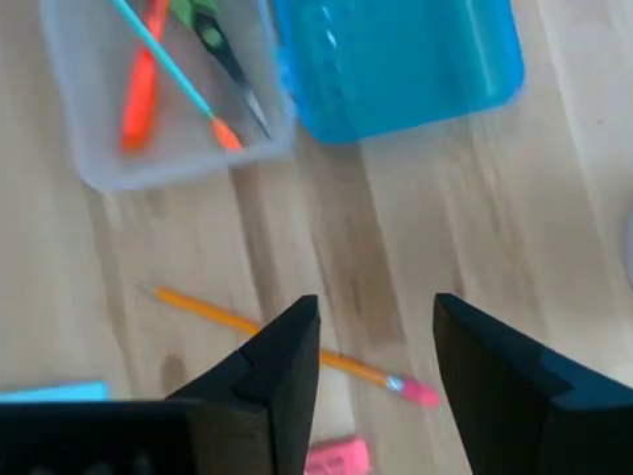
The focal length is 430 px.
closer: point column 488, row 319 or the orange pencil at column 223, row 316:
Point column 488, row 319.
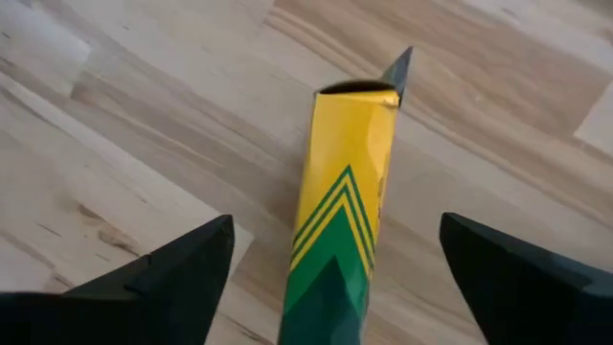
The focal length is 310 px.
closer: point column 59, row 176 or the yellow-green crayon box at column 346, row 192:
The yellow-green crayon box at column 346, row 192.
